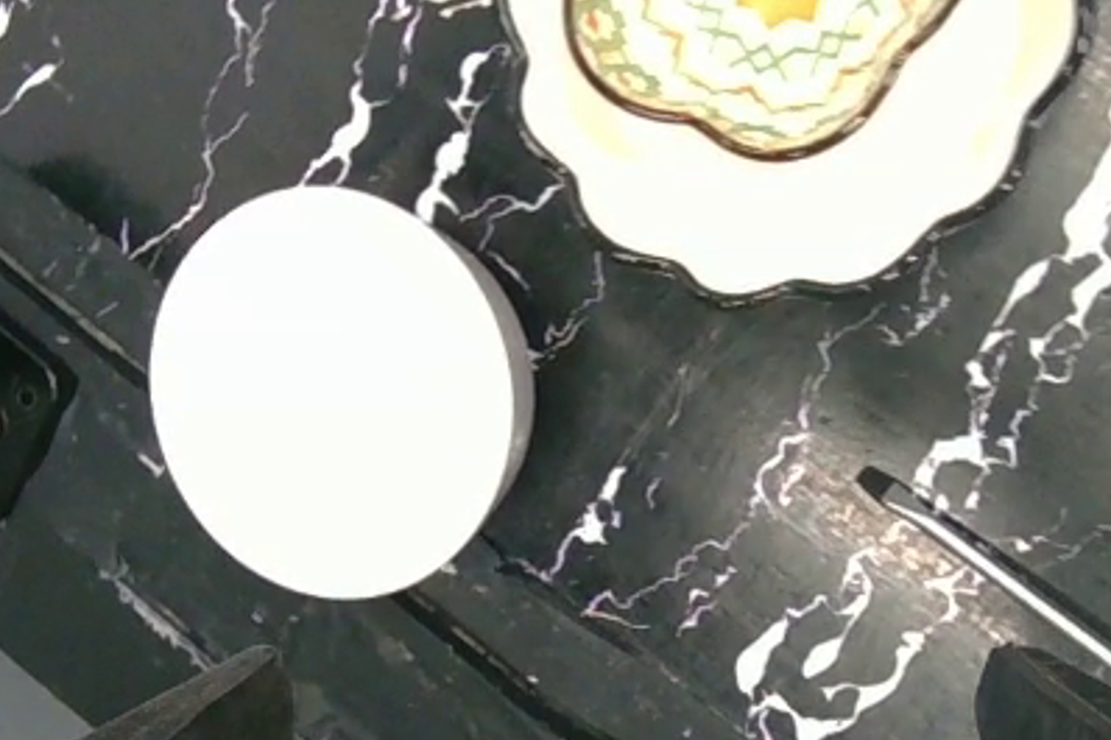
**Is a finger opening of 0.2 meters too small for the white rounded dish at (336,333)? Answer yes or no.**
no

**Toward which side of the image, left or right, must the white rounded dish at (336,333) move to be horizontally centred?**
right

